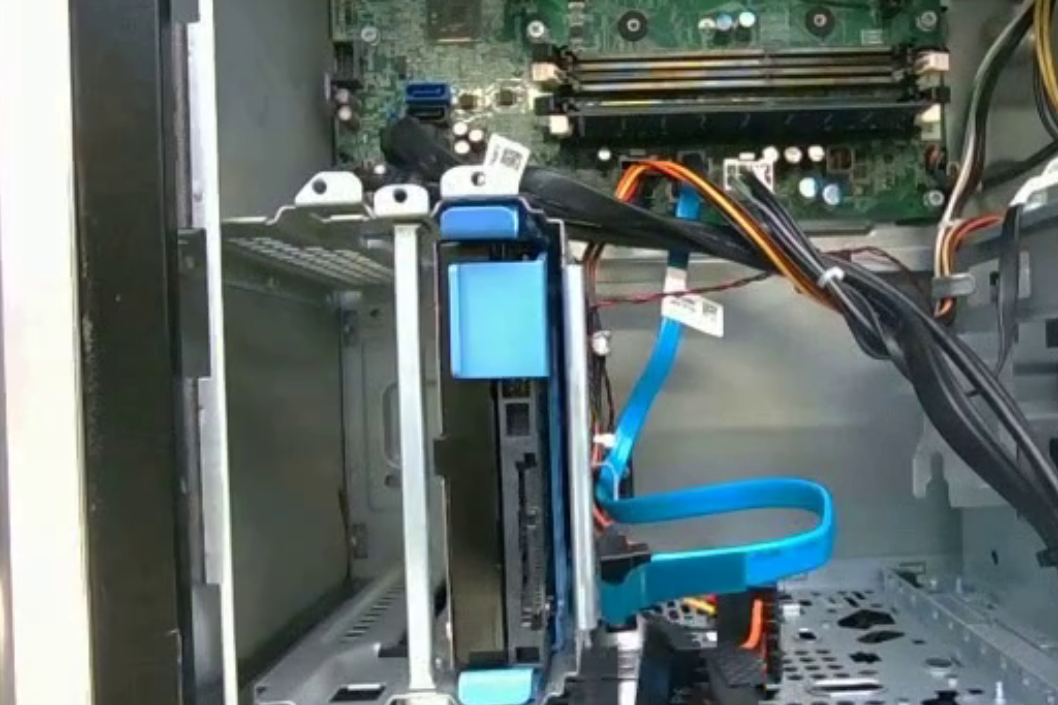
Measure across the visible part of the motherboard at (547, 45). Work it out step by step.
Actual size: about 23.9 cm
Edges: (335, 45), (941, 45)
Size in pixels = 941 - 335 = 606 px
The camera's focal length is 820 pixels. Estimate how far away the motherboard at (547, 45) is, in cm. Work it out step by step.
Depth = focal length * actual size / size in pixels = 820 * 23.9 / 606 = 32.3 cm
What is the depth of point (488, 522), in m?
0.190
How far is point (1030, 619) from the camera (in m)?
0.281
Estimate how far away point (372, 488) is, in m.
0.338
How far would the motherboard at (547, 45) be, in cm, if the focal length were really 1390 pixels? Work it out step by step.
Depth = focal length * actual size / size in pixels = 1390 * 23.9 / 606 = 54.8 cm
